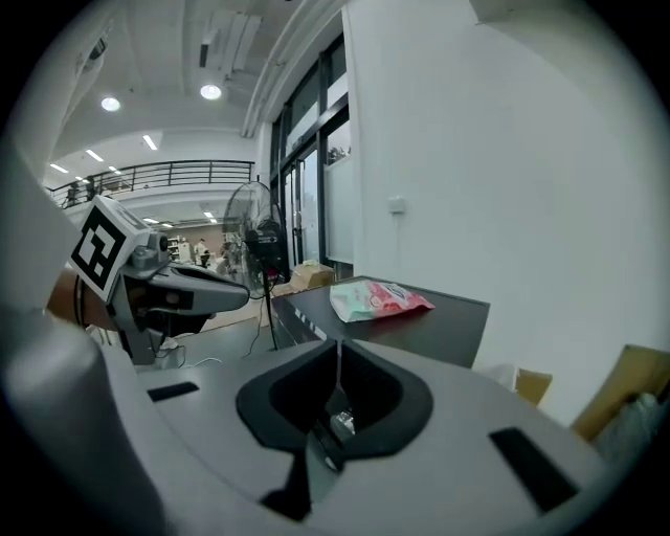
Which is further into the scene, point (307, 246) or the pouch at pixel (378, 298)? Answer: point (307, 246)
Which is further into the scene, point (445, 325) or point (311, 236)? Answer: point (311, 236)
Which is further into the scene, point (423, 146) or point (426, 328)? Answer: point (423, 146)
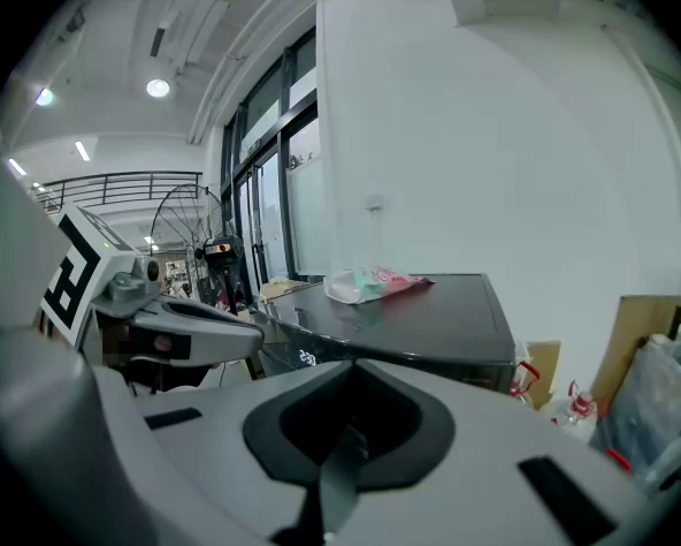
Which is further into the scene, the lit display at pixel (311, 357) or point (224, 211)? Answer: point (224, 211)
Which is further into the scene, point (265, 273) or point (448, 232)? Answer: point (265, 273)
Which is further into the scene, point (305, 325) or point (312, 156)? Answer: point (312, 156)
